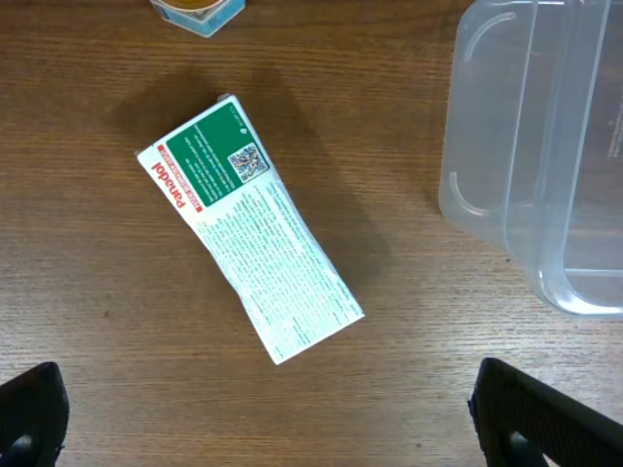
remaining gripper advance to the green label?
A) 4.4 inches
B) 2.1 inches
A
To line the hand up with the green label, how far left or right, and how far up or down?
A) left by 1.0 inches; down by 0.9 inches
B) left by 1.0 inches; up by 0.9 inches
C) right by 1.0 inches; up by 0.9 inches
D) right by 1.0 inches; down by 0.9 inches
B
